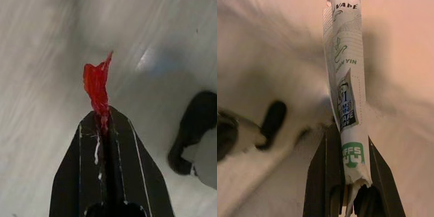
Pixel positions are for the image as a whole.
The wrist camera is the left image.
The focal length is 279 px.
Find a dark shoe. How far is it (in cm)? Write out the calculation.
Pixel: (195, 125)
Opposite edges: (172, 169), (214, 92)
Apparent size = √((214 − 172)² + (169 − 92)²) = 88 px
Real size ≈ 18.7 cm
Depth = focal length × real size / apparent size = 279 × 18.7 / 88 = 59.3 cm
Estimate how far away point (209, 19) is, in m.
0.582
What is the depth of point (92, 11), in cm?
62.9
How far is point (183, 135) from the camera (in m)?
0.597
